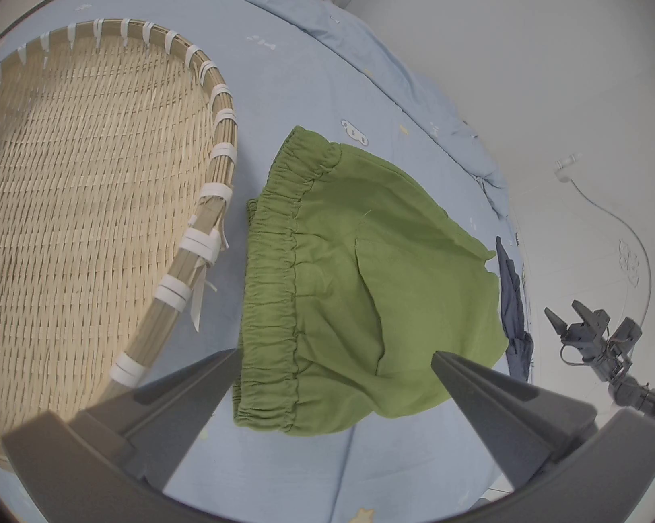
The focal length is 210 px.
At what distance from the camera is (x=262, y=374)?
4.03 inches

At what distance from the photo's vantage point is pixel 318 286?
5.51 inches

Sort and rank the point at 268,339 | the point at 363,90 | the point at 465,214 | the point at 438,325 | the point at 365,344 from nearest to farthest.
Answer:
1. the point at 268,339
2. the point at 365,344
3. the point at 438,325
4. the point at 363,90
5. the point at 465,214

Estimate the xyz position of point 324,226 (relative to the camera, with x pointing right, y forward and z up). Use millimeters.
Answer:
(-3, 165, 28)

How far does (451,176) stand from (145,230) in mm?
622

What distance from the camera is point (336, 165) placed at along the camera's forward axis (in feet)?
0.40

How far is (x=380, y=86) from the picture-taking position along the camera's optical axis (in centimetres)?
40.0

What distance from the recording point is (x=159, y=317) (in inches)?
2.27

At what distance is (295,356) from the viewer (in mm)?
115

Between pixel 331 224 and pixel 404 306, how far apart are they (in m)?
0.10

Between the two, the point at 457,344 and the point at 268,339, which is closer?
the point at 268,339

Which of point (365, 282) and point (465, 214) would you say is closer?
point (365, 282)

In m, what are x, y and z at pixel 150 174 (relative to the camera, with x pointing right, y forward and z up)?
(-0.126, 0.113, 0.059)

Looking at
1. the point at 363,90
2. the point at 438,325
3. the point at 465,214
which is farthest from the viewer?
the point at 465,214

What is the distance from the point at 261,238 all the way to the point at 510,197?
5.115 ft

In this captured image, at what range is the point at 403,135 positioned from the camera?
37.5cm

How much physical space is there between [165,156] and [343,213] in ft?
0.49

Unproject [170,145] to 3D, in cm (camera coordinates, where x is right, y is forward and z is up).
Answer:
(-11.8, 11.9, 8.4)

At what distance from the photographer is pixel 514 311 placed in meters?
0.52

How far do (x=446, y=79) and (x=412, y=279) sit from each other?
1.50 meters

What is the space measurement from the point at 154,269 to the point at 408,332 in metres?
0.19

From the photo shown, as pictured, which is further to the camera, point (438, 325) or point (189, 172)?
point (438, 325)

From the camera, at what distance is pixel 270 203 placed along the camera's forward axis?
4.82 inches
